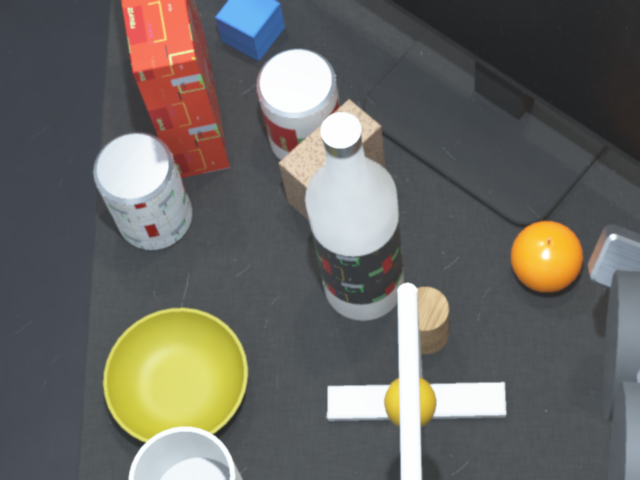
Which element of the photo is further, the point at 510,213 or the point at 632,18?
the point at 510,213

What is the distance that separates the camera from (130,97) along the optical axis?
145.4 cm

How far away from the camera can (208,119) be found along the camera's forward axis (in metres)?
1.318

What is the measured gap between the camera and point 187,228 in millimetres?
1380

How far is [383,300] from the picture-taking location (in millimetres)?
1300

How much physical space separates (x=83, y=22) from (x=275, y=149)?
118.7cm

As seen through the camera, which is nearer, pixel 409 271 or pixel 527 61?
pixel 527 61

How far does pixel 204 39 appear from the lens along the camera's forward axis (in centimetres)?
144.0

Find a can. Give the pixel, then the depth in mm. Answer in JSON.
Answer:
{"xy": [143, 190], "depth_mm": 1284}

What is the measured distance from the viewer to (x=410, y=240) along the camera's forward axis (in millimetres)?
1361

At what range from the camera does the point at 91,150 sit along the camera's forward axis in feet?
7.787

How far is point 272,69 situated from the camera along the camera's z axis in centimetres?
132.4

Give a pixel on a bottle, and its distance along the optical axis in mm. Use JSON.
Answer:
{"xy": [355, 225], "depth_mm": 1153}

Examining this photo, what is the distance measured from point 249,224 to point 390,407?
382 millimetres

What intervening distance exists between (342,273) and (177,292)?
0.660ft

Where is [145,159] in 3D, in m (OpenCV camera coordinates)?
(-0.159, -0.073, 1.297)

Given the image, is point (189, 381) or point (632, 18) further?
point (189, 381)

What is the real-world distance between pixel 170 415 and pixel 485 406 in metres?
0.288

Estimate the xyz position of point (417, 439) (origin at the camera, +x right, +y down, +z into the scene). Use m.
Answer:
(0.068, 0.140, 0.998)
